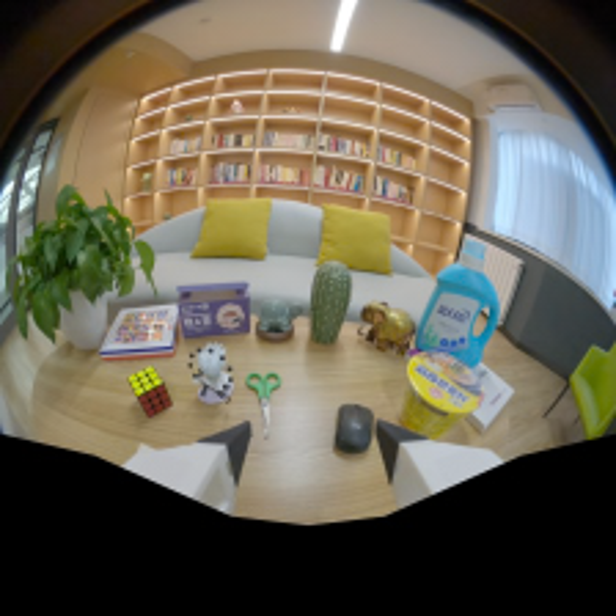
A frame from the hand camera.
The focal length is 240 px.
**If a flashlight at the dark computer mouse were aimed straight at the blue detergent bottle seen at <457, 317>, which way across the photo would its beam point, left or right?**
Right.

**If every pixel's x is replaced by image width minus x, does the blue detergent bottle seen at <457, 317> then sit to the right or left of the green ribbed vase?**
Left.

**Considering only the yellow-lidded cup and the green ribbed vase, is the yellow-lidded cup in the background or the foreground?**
The foreground.

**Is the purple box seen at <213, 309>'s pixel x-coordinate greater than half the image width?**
No.

